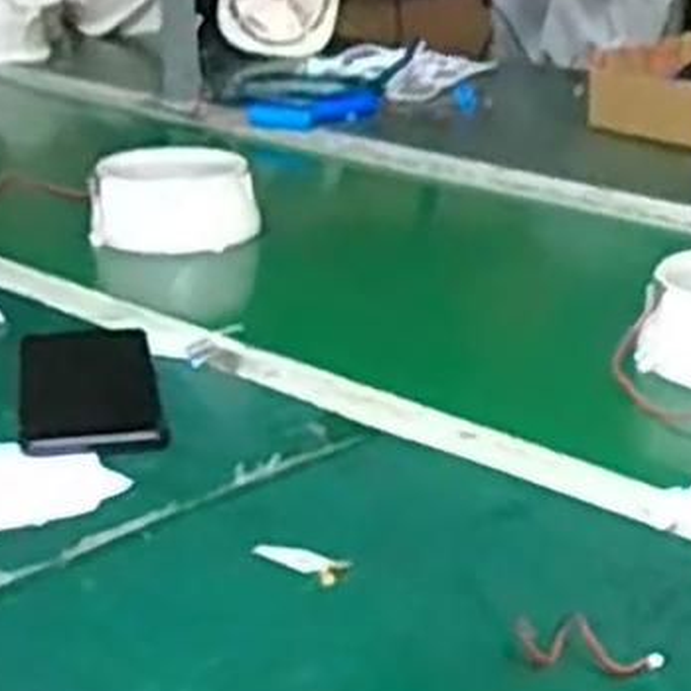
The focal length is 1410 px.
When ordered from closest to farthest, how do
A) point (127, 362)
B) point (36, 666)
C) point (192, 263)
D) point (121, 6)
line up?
point (36, 666) < point (127, 362) < point (192, 263) < point (121, 6)

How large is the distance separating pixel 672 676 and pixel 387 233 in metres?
1.456

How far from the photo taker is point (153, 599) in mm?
585

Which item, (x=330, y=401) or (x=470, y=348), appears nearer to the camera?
(x=330, y=401)

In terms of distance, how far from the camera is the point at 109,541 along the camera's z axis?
63.3 cm

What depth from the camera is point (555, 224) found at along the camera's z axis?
2.024 meters

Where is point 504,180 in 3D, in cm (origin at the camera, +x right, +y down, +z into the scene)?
(13.9, -14.2, 125.1)

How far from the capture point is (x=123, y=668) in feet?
1.750

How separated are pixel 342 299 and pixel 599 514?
4.494 ft

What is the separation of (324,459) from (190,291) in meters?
0.378

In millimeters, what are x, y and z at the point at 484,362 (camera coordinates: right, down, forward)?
(212, 26, 2157)

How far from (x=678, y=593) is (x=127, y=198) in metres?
0.638

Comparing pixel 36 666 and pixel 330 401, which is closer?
pixel 36 666

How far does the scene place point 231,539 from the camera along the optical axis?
24.90 inches

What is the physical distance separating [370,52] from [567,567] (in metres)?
1.105

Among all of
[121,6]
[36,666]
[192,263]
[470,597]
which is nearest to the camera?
[36,666]

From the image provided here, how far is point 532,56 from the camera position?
1.967m

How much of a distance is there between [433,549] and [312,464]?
105mm

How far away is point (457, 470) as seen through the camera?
69.0 centimetres

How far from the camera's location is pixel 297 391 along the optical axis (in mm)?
825

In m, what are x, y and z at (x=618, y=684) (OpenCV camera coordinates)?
(0.103, 0.127, 0.517)

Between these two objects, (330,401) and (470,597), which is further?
(330,401)

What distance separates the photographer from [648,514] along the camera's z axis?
643 millimetres
